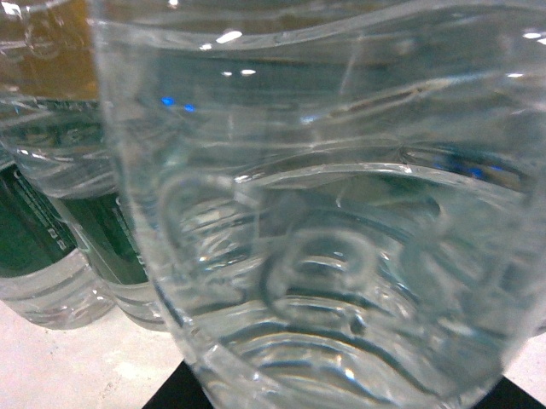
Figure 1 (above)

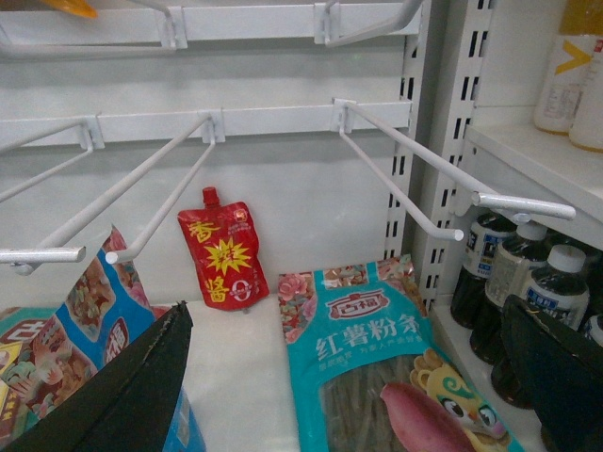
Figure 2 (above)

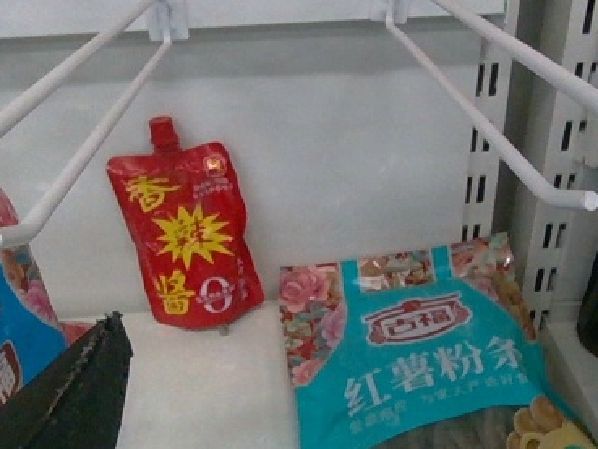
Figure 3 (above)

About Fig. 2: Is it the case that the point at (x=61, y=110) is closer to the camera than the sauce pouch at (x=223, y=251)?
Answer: Yes.
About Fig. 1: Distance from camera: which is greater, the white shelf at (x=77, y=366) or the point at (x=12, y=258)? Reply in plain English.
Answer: Farther: the white shelf at (x=77, y=366)
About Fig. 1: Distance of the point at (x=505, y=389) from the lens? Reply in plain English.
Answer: I'd estimate 2.8 in.
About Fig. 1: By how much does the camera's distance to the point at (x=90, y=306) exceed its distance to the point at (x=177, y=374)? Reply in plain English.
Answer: 4.7 in farther.
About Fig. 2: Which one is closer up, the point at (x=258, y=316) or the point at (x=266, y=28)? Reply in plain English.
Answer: I'd say the point at (x=266, y=28).
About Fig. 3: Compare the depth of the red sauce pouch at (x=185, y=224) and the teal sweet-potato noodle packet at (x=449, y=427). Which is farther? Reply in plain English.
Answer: The red sauce pouch is the more distant one.
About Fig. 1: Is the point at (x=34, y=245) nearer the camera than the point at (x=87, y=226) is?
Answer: No.
